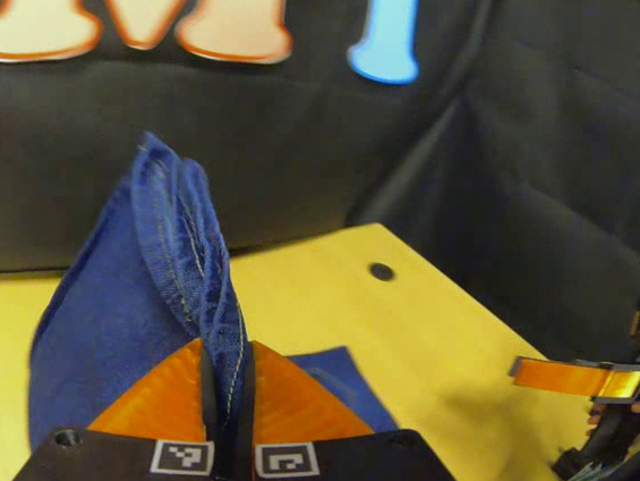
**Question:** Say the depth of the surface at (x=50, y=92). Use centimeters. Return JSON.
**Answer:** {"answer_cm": 22.8}

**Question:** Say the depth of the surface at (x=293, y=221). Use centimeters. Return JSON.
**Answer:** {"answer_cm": 58.3}

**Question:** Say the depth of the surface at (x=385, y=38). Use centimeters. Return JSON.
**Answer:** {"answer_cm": 42.3}

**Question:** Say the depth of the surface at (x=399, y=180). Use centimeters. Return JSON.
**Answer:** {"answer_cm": 70.1}

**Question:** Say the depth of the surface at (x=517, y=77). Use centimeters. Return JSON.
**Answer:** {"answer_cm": 57.7}

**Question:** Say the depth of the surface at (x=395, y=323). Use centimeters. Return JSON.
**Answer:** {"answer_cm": 60.0}

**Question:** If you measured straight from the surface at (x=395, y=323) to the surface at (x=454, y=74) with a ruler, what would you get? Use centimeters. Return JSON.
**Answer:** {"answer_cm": 50.4}

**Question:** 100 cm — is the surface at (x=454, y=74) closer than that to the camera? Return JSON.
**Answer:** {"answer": true}

